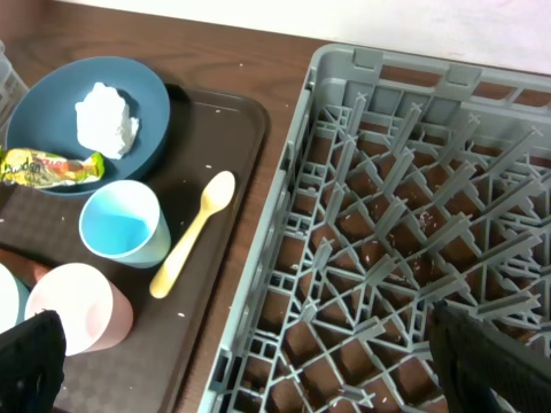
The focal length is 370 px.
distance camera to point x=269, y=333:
36.1 cm.
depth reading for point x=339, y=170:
40.3 cm.
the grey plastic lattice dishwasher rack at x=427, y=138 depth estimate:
45.9 cm.
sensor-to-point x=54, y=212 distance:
42.3 cm.
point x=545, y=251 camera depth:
39.2 cm.
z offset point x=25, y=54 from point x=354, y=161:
9.1 cm.
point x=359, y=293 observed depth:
38.0 cm.
